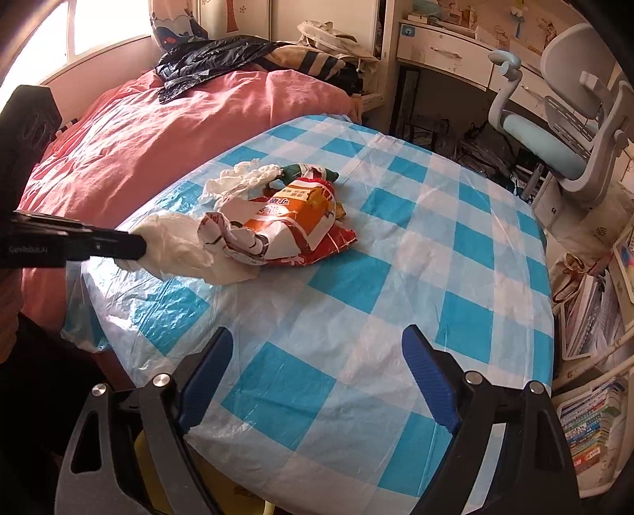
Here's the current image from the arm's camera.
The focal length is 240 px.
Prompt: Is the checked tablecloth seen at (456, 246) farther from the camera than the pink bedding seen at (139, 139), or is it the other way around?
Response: the pink bedding

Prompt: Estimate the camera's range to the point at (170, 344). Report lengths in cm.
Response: 14.9 cm.

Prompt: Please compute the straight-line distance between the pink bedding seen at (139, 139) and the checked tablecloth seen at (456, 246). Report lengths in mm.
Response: The distance is about 482 mm.

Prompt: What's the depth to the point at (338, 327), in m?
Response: 0.171 m from the camera.

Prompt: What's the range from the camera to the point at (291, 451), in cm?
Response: About 11.2 cm from the camera.

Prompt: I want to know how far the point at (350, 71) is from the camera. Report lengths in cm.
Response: Estimated at 66.8 cm.

